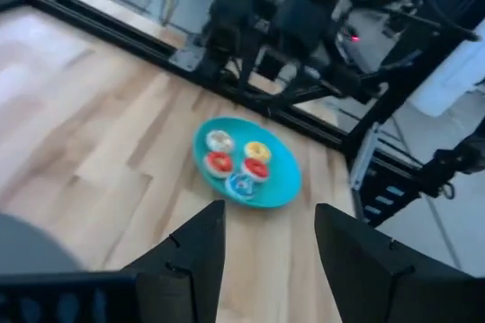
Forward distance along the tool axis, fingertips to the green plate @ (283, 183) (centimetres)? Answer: 38.4 cm forward.
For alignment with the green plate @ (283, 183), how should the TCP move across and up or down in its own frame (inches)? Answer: Go 2.1 in to the right and 6.0 in down.
